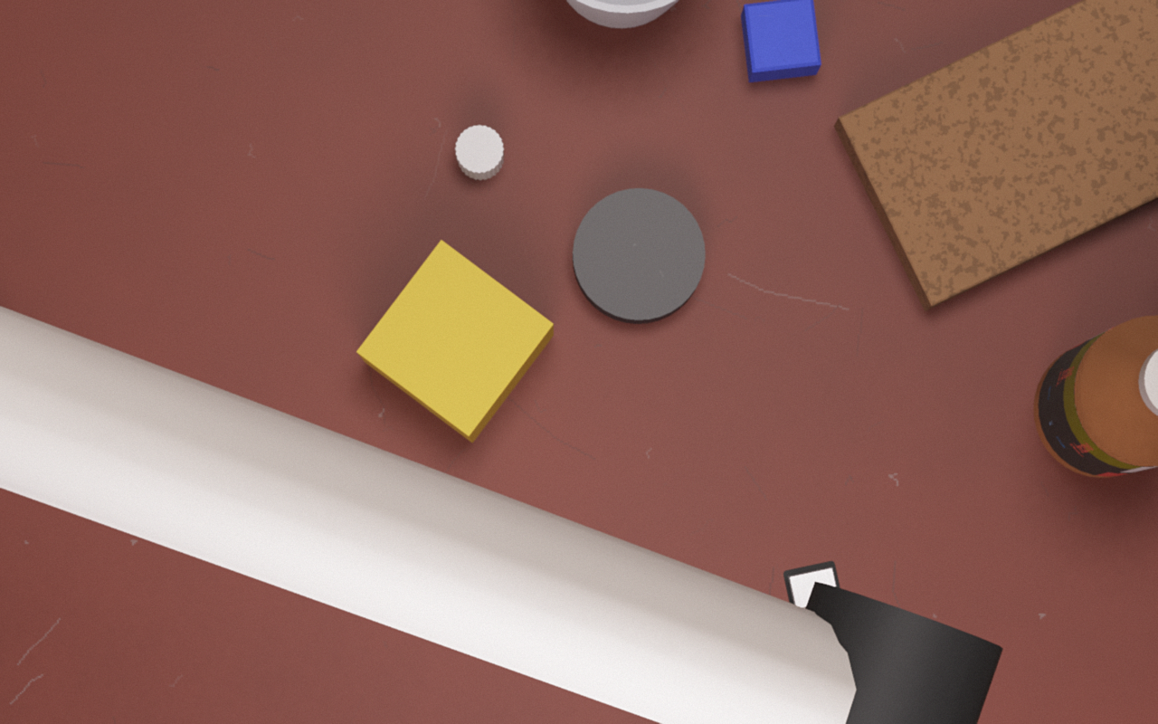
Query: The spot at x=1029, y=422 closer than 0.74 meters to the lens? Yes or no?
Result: no
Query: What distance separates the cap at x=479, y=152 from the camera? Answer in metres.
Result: The camera sees the cap at x=479, y=152 at a depth of 1.41 meters.
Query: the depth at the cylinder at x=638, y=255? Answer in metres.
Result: The range from the camera to the cylinder at x=638, y=255 is 1.42 meters.
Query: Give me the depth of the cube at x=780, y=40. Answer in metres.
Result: In this image, the depth of the cube at x=780, y=40 is roughly 1.41 meters.
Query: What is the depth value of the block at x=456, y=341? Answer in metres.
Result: Along the camera's viewing axis, the block at x=456, y=341 is 1.37 meters out.
